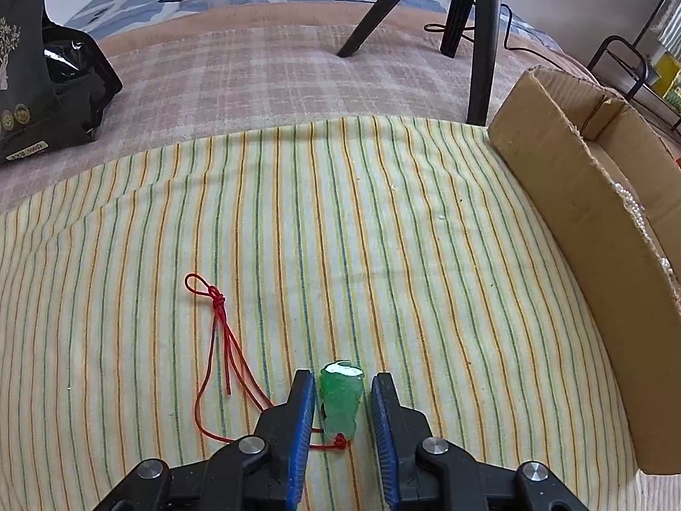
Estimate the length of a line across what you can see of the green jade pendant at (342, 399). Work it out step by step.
Real size ≈ 2.9 cm
Edges: (341, 360), (343, 436)
Size in the image = sqrt((343 - 341)^2 + (436 - 360)^2) = 76 px
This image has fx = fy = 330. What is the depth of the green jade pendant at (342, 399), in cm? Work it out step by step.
Distance = focal length * real size / size in the image = 330 * 2.9 / 76 = 12.6 cm
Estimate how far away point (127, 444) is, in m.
0.104
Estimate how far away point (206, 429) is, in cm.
11.2
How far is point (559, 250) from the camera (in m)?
0.166
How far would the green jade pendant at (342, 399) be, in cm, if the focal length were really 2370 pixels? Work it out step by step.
Distance = focal length * real size / size in the image = 2370 * 2.9 / 76 = 90.4 cm
